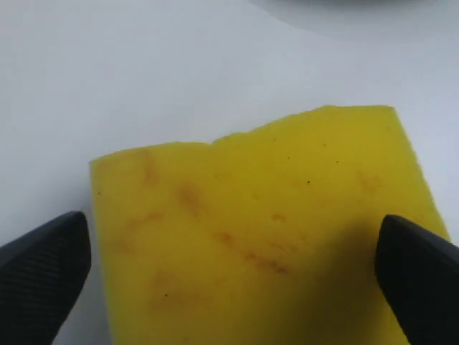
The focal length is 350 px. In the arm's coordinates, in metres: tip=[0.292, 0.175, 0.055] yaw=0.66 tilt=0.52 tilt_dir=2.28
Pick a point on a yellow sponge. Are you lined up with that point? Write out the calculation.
Yellow sponge: at (252, 215)
Going straight down, the gripper lands at: (233, 256)
Error right in the picture ≈ 0.007 m
Error up in the picture ≈ 0.014 m
Picture right, in the arm's axes = (cos(yaw), sin(yaw)) = (cos(0.66), sin(0.66)) = (0.790, 0.613)
Picture up, in the arm's axes = (-sin(yaw), cos(yaw)) = (-0.613, 0.790)
Move = error right × picture right + error up × picture up = 0.007 × (0.790, 0.613) + 0.014 × (-0.613, 0.790) = (-0.003, 0.015) m
New position = tip + move = (0.292, 0.175) + (-0.003, 0.015) = (0.289, 0.190) m
Distance to move = √((-0.003)² + 0.015²) = 0.015 m
Lined up (within 0.02 m)? 0.015 < 0.02, so yes
